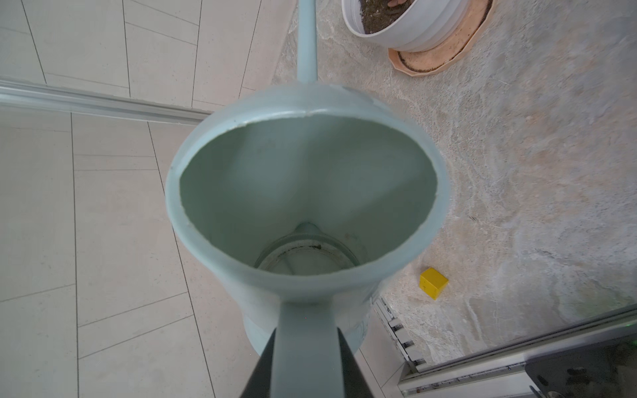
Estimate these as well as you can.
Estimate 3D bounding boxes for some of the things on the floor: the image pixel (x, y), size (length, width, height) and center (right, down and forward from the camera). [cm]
1. yellow cube: [432, 282], [3.2, 3.0, 2.8], [17.2, 11.9, 33.6] cm

